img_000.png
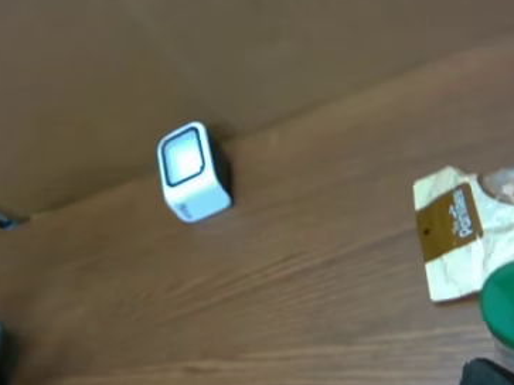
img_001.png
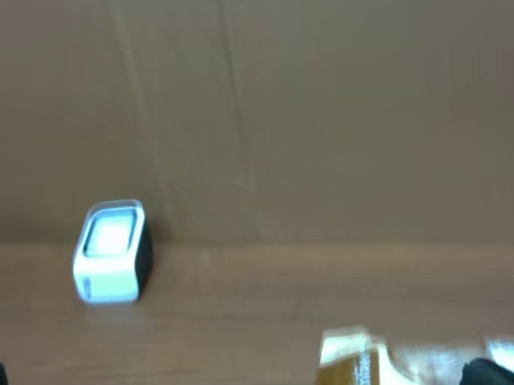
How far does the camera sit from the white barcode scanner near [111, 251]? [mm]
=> 618
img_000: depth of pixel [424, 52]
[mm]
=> 630
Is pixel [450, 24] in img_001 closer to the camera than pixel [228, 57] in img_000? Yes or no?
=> Yes
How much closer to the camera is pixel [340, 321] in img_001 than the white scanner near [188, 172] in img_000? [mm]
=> 138
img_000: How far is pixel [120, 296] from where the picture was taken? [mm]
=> 702
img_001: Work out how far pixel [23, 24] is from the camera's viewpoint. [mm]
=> 634
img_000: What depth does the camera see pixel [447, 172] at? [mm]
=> 508
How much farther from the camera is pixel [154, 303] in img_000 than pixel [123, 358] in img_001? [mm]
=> 124
